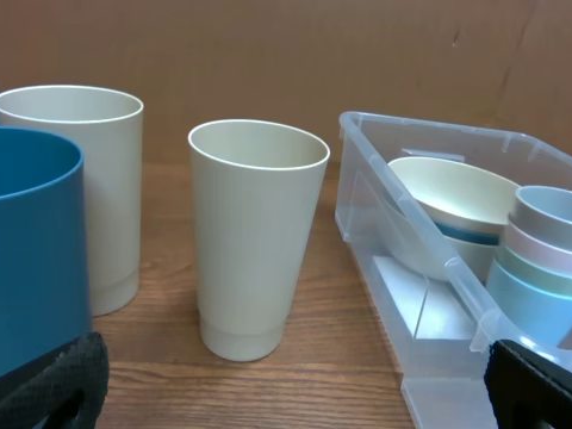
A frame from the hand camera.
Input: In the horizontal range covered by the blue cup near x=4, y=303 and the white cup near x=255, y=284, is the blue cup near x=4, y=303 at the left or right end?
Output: Left
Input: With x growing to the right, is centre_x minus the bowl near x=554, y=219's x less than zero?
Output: Yes
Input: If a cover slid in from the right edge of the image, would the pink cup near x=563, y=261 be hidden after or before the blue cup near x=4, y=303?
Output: Before
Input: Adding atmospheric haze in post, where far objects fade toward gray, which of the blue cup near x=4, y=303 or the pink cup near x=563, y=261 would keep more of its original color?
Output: The blue cup
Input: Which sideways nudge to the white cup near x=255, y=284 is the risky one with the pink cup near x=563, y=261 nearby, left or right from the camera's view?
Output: Right
